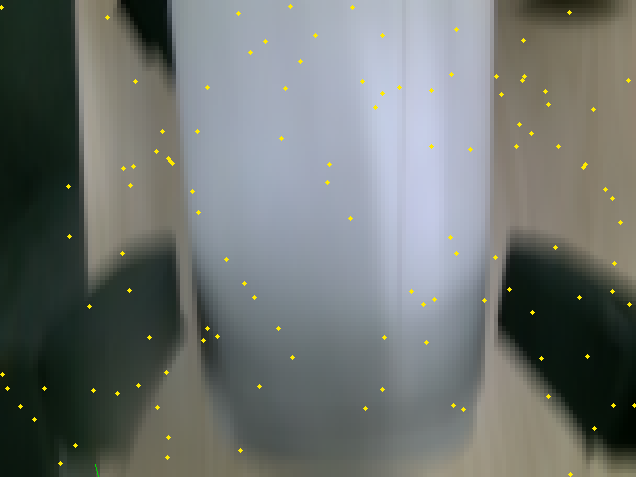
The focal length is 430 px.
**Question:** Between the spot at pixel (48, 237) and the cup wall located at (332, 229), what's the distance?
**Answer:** 11.8 inches.

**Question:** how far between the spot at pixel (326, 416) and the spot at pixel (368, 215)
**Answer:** 1.7 inches.

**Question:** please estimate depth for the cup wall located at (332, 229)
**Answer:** 2.9 inches.

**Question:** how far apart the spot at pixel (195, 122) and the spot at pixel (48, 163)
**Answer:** 12.3 inches.

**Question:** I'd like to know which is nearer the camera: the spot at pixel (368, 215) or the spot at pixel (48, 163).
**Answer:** The spot at pixel (368, 215).

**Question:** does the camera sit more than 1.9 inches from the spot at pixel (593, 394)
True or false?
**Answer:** True.

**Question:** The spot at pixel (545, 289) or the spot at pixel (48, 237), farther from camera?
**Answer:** The spot at pixel (48, 237).

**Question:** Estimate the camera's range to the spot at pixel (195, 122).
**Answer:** 3.1 inches.

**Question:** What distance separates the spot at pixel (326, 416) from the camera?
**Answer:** 3.5 inches.

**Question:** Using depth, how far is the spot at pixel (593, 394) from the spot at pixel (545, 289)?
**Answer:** 0.8 inches.

